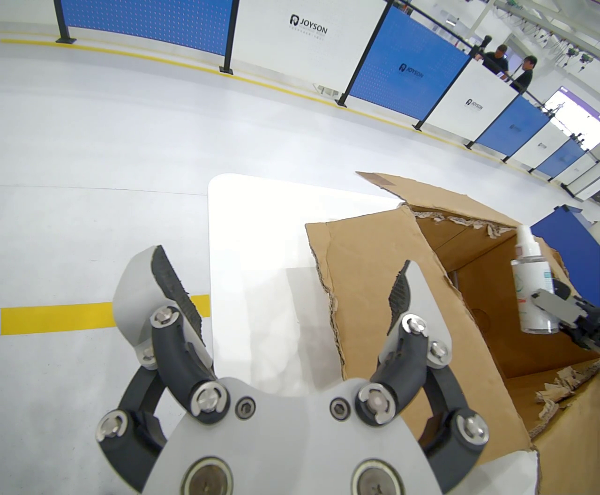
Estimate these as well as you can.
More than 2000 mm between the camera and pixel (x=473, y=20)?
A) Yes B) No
A
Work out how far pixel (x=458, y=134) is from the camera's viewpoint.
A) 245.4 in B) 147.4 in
B
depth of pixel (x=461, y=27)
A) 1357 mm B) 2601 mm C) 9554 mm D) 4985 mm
B
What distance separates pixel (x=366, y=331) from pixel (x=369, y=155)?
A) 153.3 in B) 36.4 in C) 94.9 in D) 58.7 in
C
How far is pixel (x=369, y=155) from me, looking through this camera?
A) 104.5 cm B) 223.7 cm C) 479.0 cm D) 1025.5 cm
B
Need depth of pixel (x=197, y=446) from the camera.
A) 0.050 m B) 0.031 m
A
